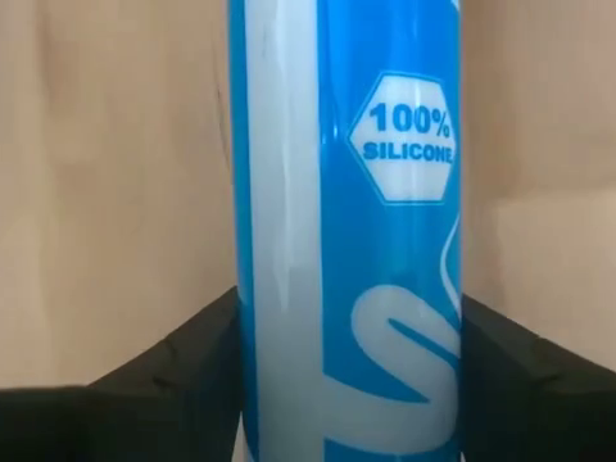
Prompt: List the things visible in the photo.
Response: blue and white tube, dark gripper fingers, light brown surface

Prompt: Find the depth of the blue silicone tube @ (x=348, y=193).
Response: Looks like 2.8 inches.

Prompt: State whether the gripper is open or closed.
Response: closed around an object

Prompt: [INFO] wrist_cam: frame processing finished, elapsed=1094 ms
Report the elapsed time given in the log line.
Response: The elapsed time in the log line is 1094 ms.

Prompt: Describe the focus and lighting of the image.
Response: The image is slightly soft, with a blurry background, soft shadows and a bright reflection.

